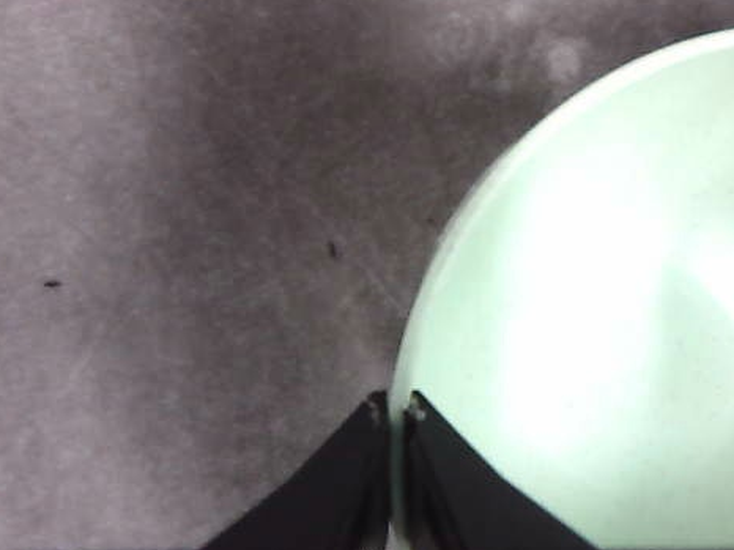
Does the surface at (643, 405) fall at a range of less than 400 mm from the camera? yes
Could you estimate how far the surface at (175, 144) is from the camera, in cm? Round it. The depth is 20 cm.
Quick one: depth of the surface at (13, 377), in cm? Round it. Maybe 19 cm.
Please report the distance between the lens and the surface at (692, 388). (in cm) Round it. Looks like 18 cm.
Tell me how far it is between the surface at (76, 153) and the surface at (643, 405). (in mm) Just about 164 mm.
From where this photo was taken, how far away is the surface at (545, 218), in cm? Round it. Looks like 15 cm.
